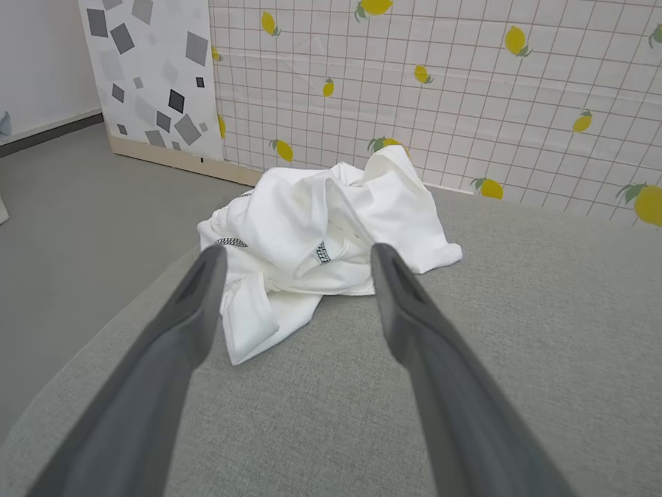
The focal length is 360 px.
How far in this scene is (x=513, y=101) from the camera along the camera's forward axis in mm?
828

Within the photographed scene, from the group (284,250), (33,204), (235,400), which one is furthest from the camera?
(33,204)

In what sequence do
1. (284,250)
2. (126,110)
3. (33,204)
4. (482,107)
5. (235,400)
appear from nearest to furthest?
1. (235,400)
2. (284,250)
3. (482,107)
4. (33,204)
5. (126,110)

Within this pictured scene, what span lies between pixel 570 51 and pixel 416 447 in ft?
2.797

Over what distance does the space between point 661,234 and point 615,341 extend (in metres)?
0.233

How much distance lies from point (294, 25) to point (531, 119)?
1.958ft

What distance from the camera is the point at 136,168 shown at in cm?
126.7

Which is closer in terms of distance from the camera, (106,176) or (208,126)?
(208,126)

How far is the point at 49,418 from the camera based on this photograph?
8.53 inches

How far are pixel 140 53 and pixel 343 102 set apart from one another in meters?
0.664

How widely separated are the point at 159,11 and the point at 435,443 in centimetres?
122.4

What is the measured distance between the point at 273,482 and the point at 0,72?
1718 millimetres

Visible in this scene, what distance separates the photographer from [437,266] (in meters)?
0.345

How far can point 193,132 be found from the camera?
1.127 meters

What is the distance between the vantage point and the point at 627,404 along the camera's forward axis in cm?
24.7

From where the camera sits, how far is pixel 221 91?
1.018 meters

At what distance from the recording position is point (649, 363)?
0.898 feet

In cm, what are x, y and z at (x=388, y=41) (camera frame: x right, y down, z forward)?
(13.1, -48.1, 82.9)

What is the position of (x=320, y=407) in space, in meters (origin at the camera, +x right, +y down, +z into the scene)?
(-0.007, 0.099, 0.228)

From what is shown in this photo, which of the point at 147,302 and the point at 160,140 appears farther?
the point at 160,140

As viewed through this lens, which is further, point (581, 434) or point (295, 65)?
point (295, 65)

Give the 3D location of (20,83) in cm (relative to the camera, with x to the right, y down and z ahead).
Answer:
(-121.7, -65.0, 120.8)

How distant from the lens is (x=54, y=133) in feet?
4.610
